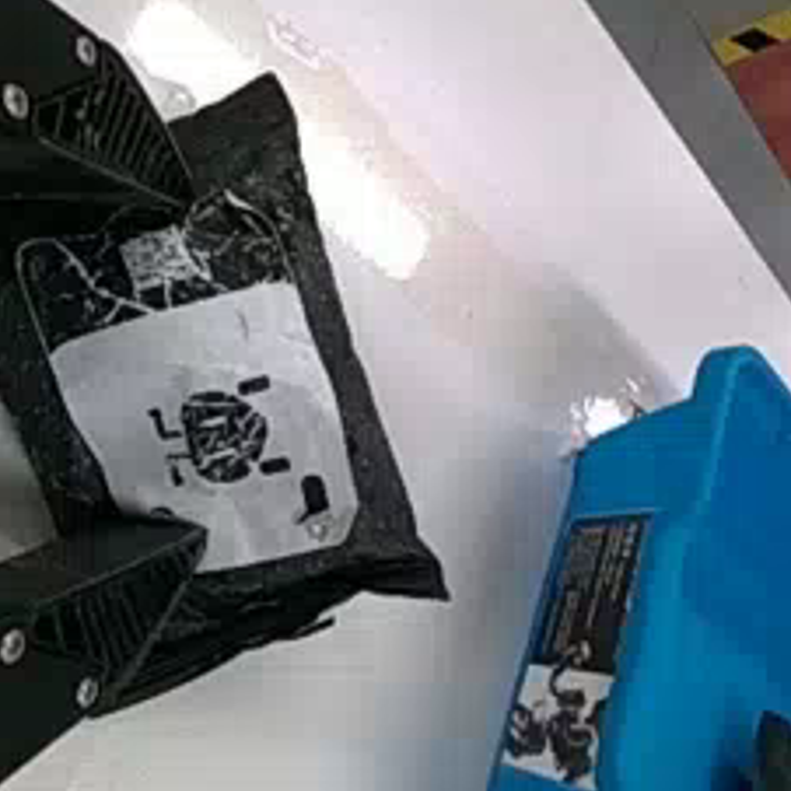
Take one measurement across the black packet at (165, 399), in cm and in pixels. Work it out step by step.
Physical size ≈ 7.7 cm
Endpoints: (27, 446), (349, 339)
Apparent size = √((349 - 27)² + (446 - 339)²) = 339 px
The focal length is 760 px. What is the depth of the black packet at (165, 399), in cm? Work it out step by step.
Depth = focal length × physical size / apparent size = 760 × 7.7 / 339 = 17.3 cm
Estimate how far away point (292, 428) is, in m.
0.172
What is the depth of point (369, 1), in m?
0.267
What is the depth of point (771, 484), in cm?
33.0
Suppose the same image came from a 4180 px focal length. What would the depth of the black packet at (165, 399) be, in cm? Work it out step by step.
Depth = focal length × physical size / apparent size = 4180 × 7.7 / 339 = 94.9 cm
